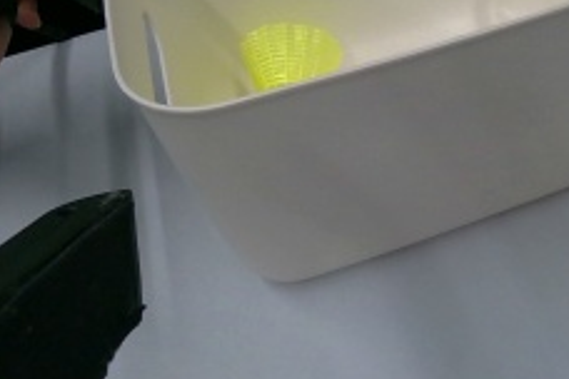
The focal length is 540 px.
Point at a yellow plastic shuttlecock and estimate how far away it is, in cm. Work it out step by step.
Location: (293, 51)
Endpoints: (246, 62), (336, 40)
Apparent size = √((336 − 246)² + (62 − 40)²) = 93 px
Actual size ≈ 6.3 cm
Distance = focal length × actual size ÷ apparent size = 540 × 6.3 ÷ 93 = 36.6 cm
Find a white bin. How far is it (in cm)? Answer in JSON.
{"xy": [520, 46], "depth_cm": 18.9}
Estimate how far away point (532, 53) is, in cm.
19.4
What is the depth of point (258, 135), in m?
0.18
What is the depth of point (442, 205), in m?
0.26
